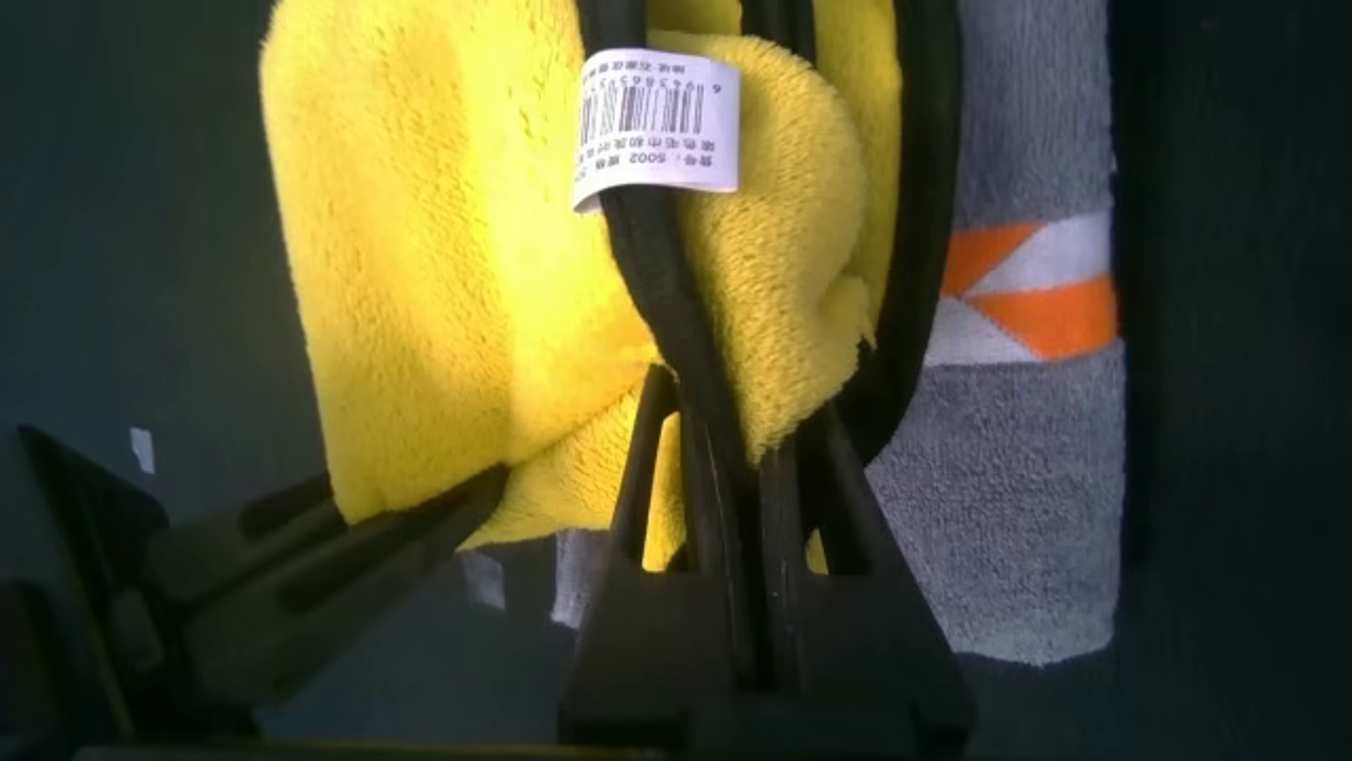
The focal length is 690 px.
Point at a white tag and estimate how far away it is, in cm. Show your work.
Location: (660, 123)
Opposite edges: (579, 131), (738, 131)
Size in the image = 738 − 579 = 159 px
True size ≈ 2.0 cm
Distance = focal length × true size ÷ size in the image = 690 × 2.0 ÷ 159 = 8.7 cm
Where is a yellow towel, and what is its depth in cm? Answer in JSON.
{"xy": [480, 341], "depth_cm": 13.0}
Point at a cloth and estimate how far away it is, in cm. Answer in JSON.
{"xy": [998, 468], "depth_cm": 18.3}
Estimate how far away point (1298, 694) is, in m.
0.189
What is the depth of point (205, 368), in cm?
33.4
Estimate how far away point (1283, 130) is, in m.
0.162
